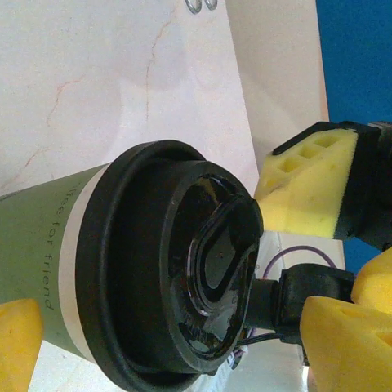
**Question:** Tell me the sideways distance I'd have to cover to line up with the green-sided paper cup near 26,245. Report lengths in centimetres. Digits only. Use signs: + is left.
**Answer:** 4.8

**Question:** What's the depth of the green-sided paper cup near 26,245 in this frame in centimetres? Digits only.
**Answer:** 10.6

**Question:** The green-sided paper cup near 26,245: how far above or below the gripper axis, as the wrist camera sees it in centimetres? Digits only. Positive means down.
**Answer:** -1.1

